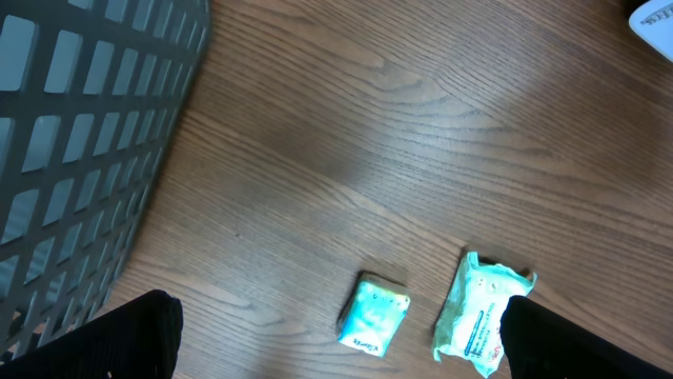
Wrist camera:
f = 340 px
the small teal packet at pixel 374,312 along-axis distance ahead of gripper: 180 millimeters
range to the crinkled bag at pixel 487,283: 335 millimeters
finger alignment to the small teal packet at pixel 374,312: right 37 millimeters; down 185 millimeters
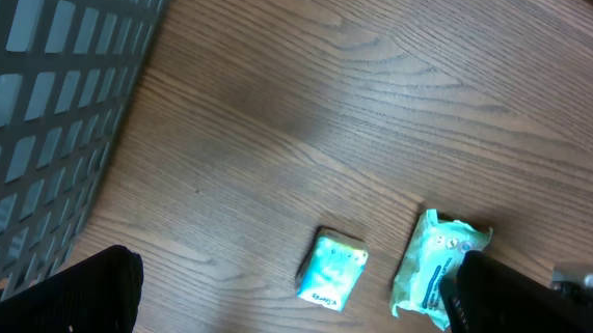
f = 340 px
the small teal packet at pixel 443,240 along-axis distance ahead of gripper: 190 millimeters
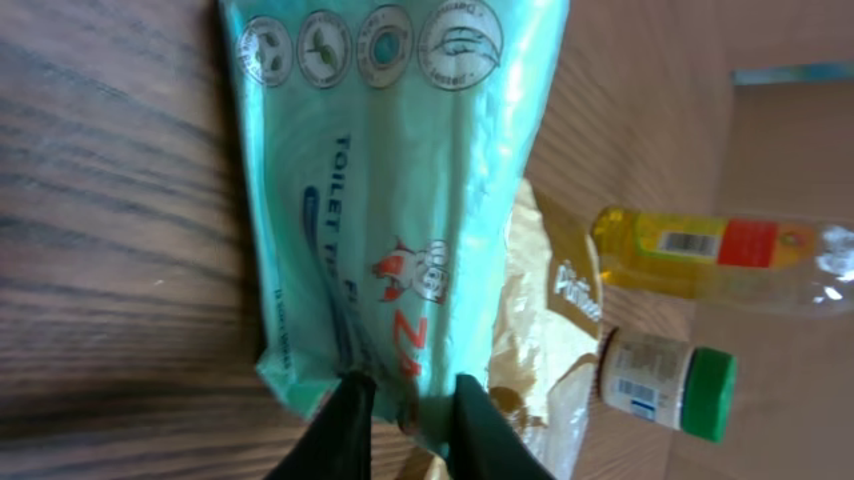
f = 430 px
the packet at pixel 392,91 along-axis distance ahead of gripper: 14 millimeters
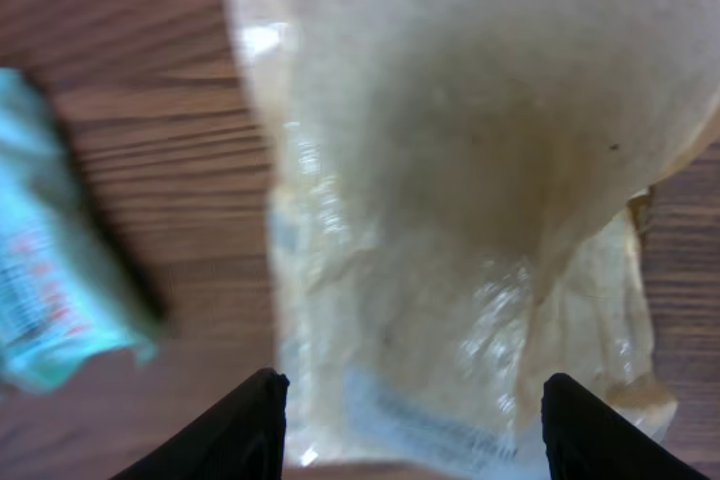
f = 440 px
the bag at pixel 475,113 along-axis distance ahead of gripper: 73 millimeters
